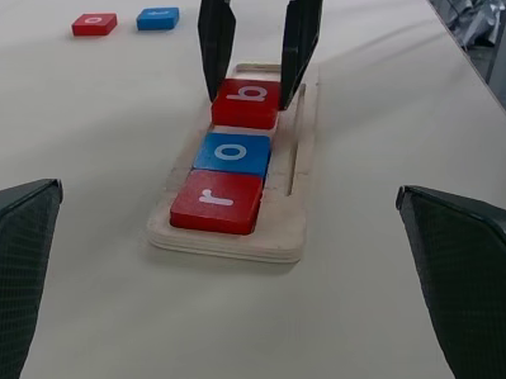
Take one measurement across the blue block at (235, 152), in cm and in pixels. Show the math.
Actual size ≈ 3.3 cm
Endpoints: (200, 148), (269, 157)
Apparent size = √((269 - 200)² + (157 - 148)²) = 70 px
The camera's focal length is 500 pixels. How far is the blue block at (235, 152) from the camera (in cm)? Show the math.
Depth = focal length × actual size / apparent size = 500 × 3.3 / 70 = 23.6 cm
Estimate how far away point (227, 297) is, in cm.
17.6
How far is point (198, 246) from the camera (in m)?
0.189
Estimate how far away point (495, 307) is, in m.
0.071
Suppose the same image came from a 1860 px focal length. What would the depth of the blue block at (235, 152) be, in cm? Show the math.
Depth = focal length × actual size / apparent size = 1860 × 3.3 / 70 = 87.7 cm
